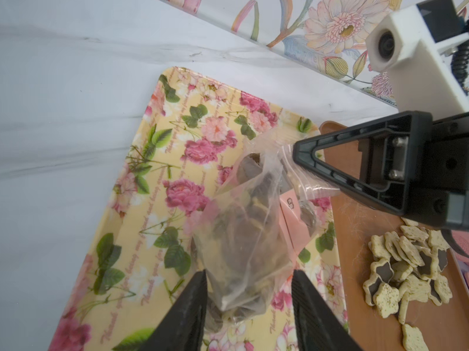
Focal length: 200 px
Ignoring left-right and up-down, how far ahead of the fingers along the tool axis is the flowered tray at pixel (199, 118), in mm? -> 161 millimetres
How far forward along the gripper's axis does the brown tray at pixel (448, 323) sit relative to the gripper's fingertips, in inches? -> 2.9 inches
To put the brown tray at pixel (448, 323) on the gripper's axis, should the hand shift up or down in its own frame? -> down
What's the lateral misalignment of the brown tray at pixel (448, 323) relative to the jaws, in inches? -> 9.5 inches right
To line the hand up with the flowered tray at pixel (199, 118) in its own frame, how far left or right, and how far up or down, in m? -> 0.057 metres left / 0.037 metres up
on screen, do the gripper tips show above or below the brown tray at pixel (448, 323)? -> above
